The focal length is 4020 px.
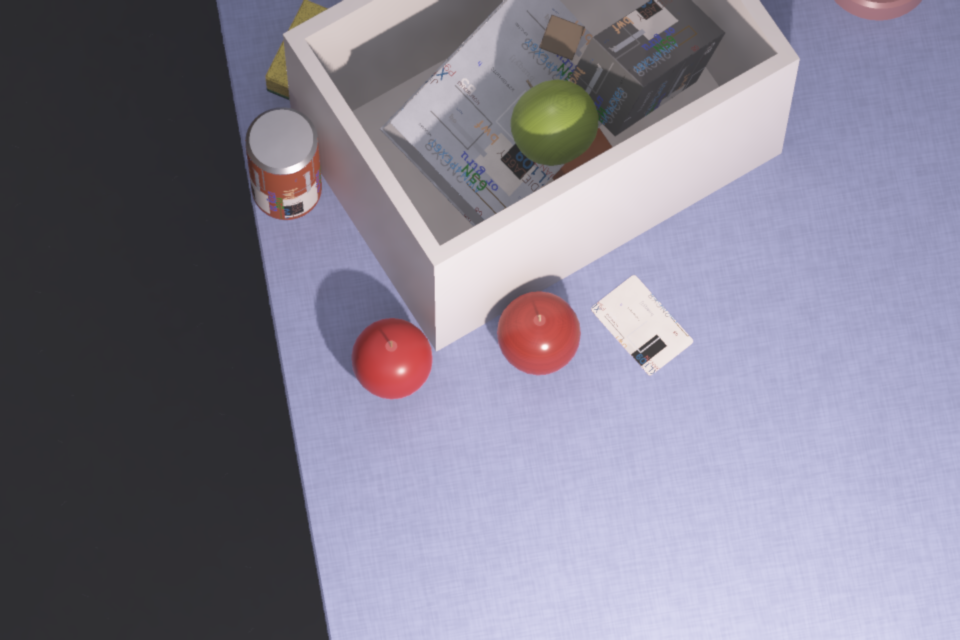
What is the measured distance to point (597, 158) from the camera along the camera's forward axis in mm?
3544

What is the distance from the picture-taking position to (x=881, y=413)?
3.695 meters

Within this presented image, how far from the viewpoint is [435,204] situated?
376.2 cm

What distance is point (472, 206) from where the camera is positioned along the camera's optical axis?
361.2cm

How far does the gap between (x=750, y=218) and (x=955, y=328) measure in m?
0.217

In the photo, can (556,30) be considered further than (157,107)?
No

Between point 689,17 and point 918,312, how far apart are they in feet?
1.154

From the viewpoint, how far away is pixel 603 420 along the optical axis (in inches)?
145.36

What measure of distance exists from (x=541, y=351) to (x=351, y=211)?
0.234m

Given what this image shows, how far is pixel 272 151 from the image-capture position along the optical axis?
3651 mm

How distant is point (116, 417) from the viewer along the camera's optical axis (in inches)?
179.07

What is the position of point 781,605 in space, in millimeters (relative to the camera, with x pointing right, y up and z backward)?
(272, -258, -3632)

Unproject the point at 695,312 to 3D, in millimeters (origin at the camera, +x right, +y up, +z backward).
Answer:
(200, 7, -3729)

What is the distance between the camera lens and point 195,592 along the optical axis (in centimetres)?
447.8

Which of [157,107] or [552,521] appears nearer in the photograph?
[552,521]

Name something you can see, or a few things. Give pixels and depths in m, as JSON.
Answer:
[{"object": "box", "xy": [646, 60], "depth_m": 3.608}, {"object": "card", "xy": [642, 325], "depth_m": 3.723}]

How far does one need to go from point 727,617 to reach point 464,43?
0.573 meters
